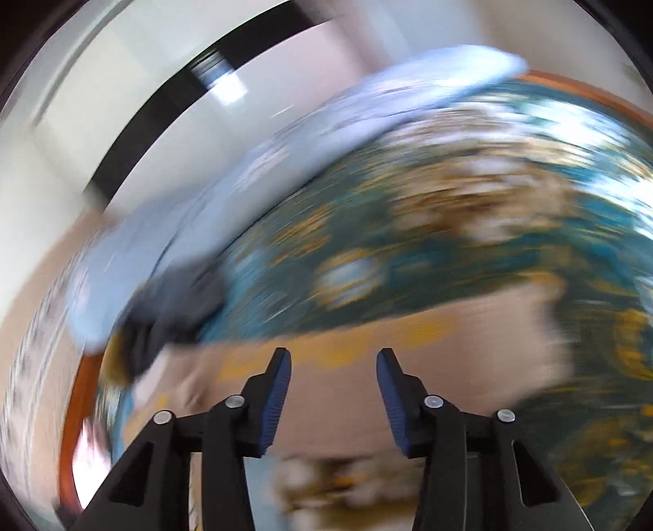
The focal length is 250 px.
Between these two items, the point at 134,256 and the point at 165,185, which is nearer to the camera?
the point at 134,256

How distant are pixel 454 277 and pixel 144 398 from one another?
0.439 m

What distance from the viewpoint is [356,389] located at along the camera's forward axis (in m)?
0.181

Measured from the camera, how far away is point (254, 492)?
165 millimetres

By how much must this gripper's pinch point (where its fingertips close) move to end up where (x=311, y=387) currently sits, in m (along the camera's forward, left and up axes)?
(0.071, 0.018, -0.047)

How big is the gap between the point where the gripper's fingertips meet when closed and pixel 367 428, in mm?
76

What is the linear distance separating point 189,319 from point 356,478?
0.340 m

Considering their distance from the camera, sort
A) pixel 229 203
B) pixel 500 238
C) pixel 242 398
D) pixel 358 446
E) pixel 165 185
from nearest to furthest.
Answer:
pixel 242 398
pixel 358 446
pixel 500 238
pixel 229 203
pixel 165 185

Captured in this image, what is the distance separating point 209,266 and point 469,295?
40.1 centimetres

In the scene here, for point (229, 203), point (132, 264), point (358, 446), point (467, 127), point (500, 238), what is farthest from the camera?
point (132, 264)

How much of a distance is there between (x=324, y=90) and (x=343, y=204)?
148.4 cm

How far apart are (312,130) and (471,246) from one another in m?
0.490

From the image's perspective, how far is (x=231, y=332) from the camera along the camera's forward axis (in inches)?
12.83

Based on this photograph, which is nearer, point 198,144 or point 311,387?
point 311,387

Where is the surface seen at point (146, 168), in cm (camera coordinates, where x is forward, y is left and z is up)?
(123.6, 127.3, 82.2)

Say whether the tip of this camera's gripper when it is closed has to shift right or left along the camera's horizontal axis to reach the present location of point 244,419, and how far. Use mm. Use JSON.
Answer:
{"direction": "left", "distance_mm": 29}

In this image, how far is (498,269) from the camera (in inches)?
6.87

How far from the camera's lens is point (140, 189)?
4.286 feet

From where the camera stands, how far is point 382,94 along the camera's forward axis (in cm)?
47.5

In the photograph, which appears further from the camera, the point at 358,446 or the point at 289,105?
the point at 289,105

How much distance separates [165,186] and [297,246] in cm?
163.8

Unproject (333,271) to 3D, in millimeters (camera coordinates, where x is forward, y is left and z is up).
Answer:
(283, -3, 18)

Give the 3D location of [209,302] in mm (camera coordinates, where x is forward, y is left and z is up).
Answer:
(363, 192, -22)

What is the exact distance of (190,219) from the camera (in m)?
0.702

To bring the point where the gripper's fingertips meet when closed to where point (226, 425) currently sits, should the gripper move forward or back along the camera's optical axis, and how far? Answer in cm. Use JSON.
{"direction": "back", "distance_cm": 6.5}

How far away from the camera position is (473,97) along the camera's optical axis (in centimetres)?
37.9

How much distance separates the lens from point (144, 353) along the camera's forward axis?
32.8cm
